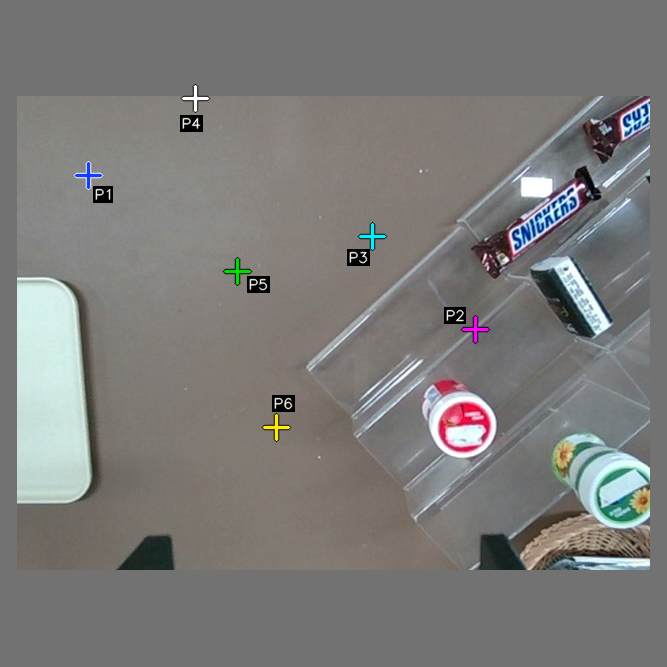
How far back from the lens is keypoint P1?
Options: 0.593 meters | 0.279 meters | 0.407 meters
0.593 meters
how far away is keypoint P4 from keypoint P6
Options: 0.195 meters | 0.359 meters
0.359 meters
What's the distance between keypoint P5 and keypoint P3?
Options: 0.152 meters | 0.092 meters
0.152 meters
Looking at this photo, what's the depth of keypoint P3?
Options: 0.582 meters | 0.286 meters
0.582 meters
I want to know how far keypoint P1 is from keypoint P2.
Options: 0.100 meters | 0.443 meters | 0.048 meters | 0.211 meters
0.443 meters
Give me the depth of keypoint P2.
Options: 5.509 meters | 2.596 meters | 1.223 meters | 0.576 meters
0.576 meters
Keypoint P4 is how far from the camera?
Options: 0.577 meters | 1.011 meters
0.577 meters
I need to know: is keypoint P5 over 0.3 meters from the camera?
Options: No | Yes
Yes
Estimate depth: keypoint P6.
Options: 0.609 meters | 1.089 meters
0.609 meters
